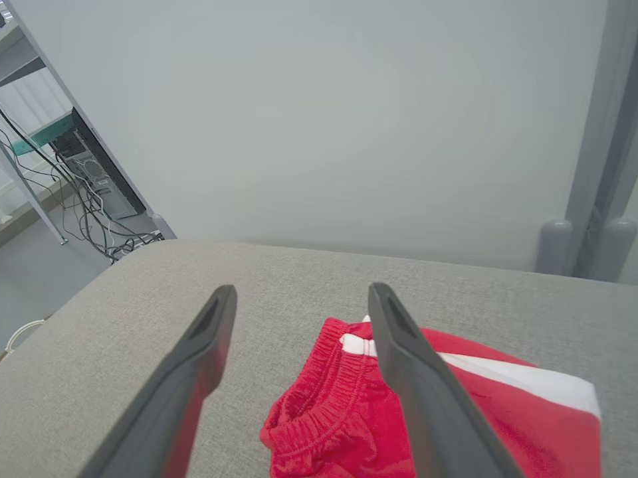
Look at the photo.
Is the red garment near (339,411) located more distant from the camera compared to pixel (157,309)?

No.

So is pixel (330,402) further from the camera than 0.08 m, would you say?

Yes.

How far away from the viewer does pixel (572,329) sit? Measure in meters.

0.227

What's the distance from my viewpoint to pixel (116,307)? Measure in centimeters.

40.8

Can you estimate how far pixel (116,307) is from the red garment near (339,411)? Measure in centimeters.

36.5

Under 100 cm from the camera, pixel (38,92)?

No.

